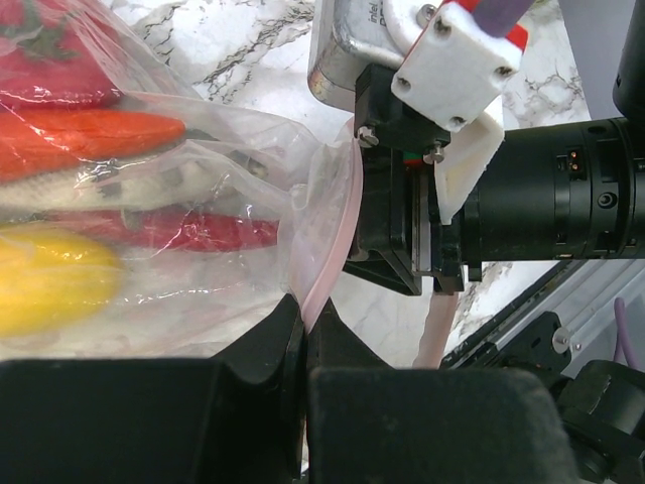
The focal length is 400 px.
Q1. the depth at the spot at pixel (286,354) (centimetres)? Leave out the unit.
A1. 8.2

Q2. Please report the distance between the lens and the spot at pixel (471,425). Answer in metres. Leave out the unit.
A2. 0.031

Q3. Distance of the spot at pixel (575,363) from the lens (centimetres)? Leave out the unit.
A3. 46.3

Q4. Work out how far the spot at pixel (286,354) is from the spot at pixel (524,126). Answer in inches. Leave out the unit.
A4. 16.9

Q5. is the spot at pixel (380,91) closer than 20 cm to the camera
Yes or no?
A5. yes

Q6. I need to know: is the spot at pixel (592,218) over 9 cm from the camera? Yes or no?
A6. yes

